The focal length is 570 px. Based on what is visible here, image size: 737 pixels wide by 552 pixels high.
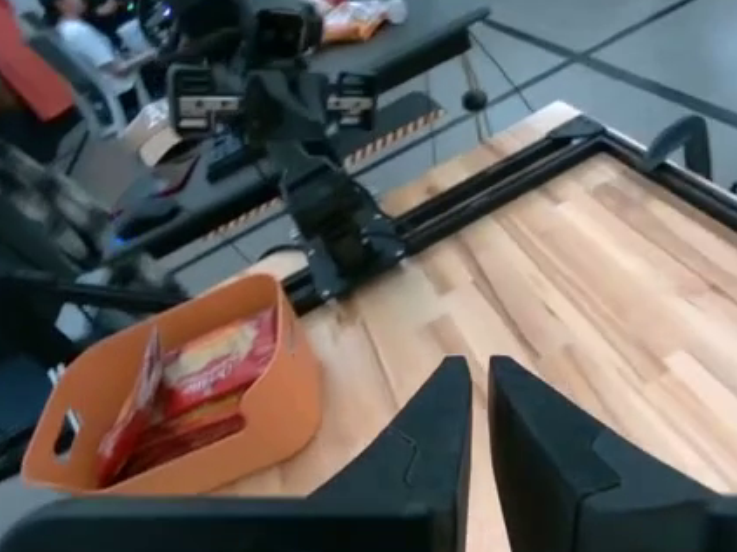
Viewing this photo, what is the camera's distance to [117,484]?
0.563 m

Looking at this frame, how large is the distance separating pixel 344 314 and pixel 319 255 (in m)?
0.116

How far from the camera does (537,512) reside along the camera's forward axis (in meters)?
0.069

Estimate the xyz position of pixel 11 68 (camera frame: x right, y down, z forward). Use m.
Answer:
(-2.663, -1.559, 4.518)

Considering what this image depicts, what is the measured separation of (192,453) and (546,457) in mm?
535

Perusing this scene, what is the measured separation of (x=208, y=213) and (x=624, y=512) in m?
1.013

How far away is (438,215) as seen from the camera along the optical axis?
2.559 ft

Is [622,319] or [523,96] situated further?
[523,96]

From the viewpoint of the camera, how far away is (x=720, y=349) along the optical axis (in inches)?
18.09

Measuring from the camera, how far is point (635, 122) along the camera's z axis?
7.582 ft

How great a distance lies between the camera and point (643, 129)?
7.368 ft

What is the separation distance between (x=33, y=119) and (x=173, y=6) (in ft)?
16.306

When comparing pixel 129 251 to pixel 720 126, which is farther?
pixel 720 126

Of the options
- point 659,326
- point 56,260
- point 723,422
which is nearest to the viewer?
point 723,422

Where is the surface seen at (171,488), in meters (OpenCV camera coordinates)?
(-0.193, 0.211, 0.578)

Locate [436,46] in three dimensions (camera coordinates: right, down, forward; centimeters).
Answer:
(11.9, -39.6, 96.3)

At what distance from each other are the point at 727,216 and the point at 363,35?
2.449 feet

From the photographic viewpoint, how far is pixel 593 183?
27.60 inches

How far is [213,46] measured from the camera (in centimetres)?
51.4

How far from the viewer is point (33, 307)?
0.663m

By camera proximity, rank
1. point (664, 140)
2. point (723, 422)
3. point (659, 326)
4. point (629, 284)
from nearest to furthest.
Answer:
1. point (723, 422)
2. point (659, 326)
3. point (629, 284)
4. point (664, 140)

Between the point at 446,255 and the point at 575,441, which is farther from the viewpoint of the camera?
the point at 446,255

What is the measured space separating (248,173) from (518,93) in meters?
2.307
